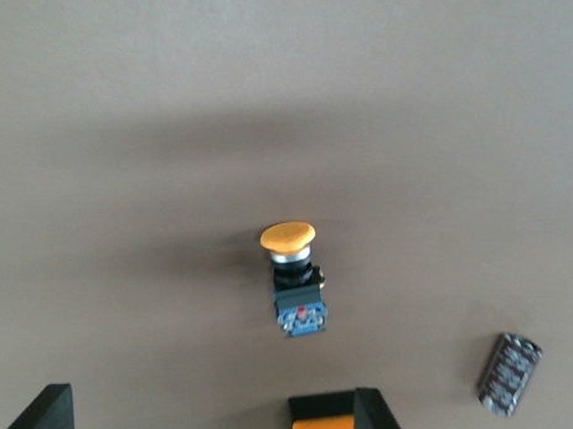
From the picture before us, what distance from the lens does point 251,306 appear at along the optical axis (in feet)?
1.23

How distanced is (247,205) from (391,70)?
136 millimetres

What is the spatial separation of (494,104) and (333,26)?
0.421 ft

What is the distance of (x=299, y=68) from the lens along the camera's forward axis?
0.33 m

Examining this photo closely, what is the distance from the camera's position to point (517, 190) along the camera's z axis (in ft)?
1.22

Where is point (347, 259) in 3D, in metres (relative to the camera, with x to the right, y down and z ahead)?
(0.046, 0.035, 0.373)

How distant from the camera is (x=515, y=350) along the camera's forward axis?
1.289 feet

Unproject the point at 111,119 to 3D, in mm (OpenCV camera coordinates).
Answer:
(-119, -65, 319)

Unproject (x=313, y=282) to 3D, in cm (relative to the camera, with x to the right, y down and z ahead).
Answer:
(1.9, 4.9, 34.8)

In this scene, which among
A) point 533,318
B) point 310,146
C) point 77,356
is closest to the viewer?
point 310,146

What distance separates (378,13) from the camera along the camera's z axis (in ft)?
1.06

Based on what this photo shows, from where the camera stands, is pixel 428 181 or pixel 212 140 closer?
pixel 212 140

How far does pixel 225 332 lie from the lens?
37.7cm

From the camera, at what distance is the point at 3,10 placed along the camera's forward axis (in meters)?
0.29

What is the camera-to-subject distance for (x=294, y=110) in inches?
13.16

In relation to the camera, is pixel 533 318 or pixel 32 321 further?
pixel 533 318

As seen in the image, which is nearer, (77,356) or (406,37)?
(406,37)

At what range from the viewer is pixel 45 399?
12.8 cm

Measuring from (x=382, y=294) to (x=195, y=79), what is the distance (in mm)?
216

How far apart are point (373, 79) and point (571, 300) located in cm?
24.8

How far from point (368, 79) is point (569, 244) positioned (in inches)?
8.29

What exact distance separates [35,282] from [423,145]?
0.994 feet

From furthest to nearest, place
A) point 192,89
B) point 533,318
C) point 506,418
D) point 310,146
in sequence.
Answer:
point 506,418 → point 533,318 → point 310,146 → point 192,89
